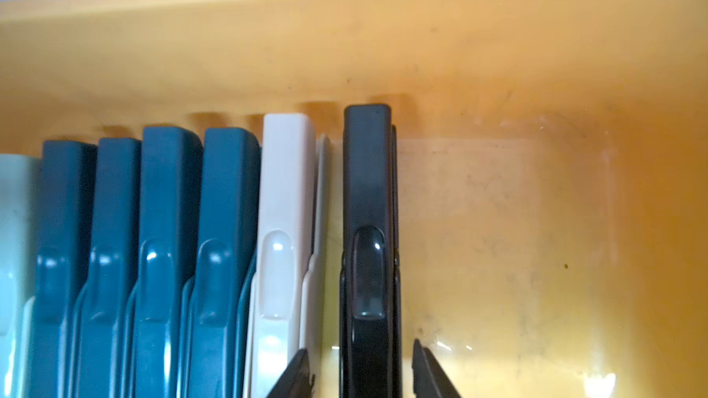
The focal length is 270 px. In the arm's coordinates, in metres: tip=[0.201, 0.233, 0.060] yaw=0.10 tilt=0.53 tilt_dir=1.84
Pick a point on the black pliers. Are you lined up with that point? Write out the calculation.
Black pliers: pixel (369, 173)
Spot straight below the gripper: (383, 357)
Offset right in the picture ≈ -0.006 m
Offset up in the picture ≈ 0.067 m
Picture right, in the arm's axes = (cos(yaw), sin(yaw)) = (cos(0.10), sin(0.10)) = (0.995, 0.100)
Picture up, in the arm's axes = (-sin(yaw), cos(yaw)) = (-0.100, 0.995)
Move = offset right × picture right + offset up × picture up = -0.006 × (0.995, 0.100) + 0.067 × (-0.100, 0.995) = (-0.013, 0.066) m
New position = tip + move = (0.201, 0.233) + (-0.013, 0.066) = (0.188, 0.299) m
Length of the move = √((-0.013)² + 0.066²) = 0.067 m
Lined up (within 0.02 m)? 0.067 ≥ 0.02, so no
